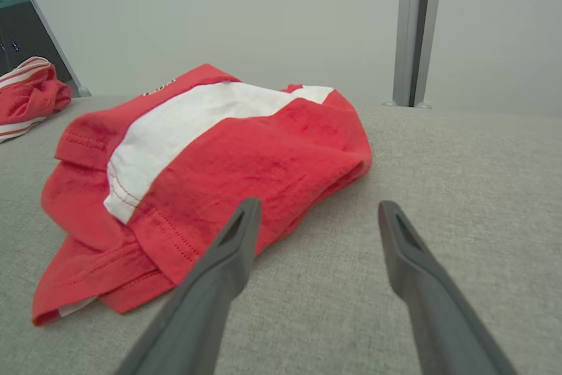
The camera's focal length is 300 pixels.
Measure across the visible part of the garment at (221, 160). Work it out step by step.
Physical span ≈ 21.4 cm
Opposite edges: (66, 230), (349, 104)
Apparent span = √((349 − 66)² + (230 − 104)²) = 310 px
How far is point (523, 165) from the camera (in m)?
0.230
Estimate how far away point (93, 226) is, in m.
0.165
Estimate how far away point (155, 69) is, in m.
0.784
